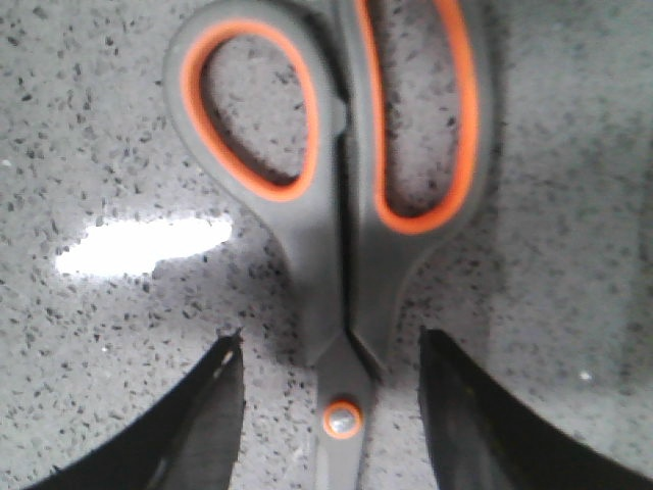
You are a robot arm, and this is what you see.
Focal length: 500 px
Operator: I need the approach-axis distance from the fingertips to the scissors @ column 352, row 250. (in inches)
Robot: 0.7 in
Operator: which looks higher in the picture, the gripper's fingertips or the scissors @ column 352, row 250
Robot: the scissors @ column 352, row 250
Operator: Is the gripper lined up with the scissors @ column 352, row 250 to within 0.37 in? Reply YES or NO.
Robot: NO
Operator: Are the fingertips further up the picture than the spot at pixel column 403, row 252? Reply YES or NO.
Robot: NO
